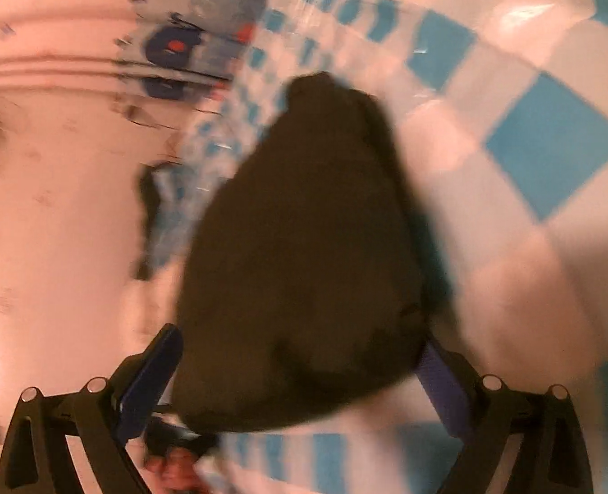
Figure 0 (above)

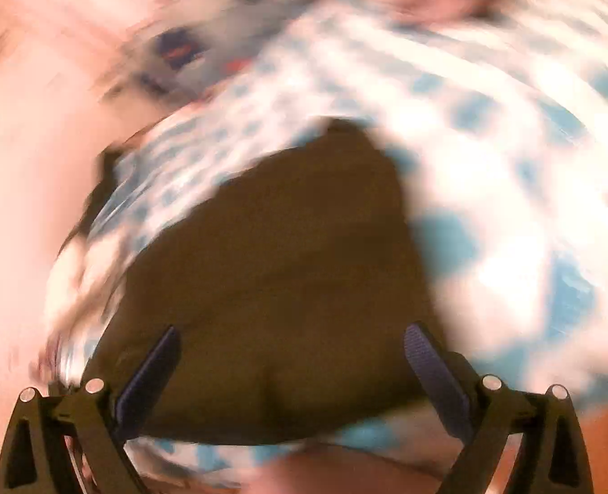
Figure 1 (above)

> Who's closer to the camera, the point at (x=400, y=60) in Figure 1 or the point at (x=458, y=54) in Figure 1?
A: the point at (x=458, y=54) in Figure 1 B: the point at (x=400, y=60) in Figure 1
A: the point at (x=458, y=54) in Figure 1
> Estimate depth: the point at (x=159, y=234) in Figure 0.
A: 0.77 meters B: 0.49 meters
A: 0.77 meters
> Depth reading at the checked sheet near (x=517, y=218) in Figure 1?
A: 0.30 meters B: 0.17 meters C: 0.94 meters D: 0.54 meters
B: 0.17 meters
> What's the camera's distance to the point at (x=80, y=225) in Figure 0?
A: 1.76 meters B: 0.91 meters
B: 0.91 meters
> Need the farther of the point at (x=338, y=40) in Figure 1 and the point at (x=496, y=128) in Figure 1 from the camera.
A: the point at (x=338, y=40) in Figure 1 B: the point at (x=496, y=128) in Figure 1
A: the point at (x=338, y=40) in Figure 1
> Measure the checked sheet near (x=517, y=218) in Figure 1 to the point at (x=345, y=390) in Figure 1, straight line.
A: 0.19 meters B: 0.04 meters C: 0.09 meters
A: 0.19 meters
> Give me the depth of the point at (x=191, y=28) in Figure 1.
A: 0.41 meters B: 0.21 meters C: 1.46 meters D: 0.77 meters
D: 0.77 meters
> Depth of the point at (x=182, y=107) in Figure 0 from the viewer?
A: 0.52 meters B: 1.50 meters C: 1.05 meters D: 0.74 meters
C: 1.05 meters
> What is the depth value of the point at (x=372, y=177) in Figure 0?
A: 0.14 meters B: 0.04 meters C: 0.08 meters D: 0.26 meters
A: 0.14 meters
